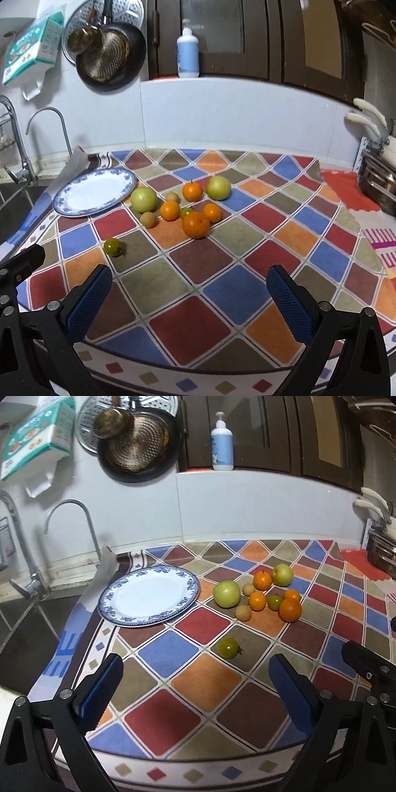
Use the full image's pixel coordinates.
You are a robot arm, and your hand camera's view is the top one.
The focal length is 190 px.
**Question:** In this picture, how far from the camera is the blue-rimmed white plate at [95, 190]?
**Answer:** About 41.7 centimeters from the camera.

**Question:** For this image, determine the depth of pixel [127, 123].
**Answer:** 51.1 centimeters.

**Question:** How much distance separates the camera from pixel [201, 262]?
**Answer:** About 25.5 centimeters.

**Question:** Would you say pixel [157, 187] is behind the lone green tomato at [113, 246], depth-wise, from the camera's view? Write 1 for yes and 0 for no.
**Answer:** 1

**Question:** Depth of pixel [67, 98] from the viewer?
**Answer:** The camera is 45.4 centimeters from pixel [67, 98].

**Question:** does pixel [139, 149] exceed 20 centimeters in distance from the camera
Write 1 for yes and 0 for no.
**Answer:** 1

**Question:** How far from the camera would you say pixel [287, 219] is?
**Answer:** I'd estimate 33.3 centimeters.

